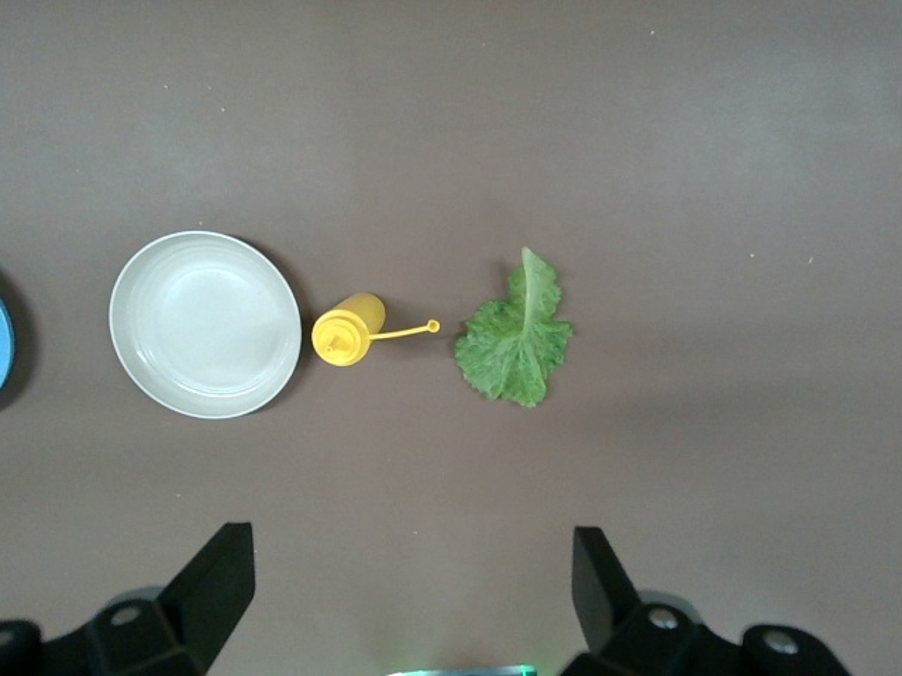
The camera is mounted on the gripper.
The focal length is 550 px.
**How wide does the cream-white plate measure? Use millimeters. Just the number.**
200

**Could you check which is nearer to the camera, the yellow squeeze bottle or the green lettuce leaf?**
yellow squeeze bottle

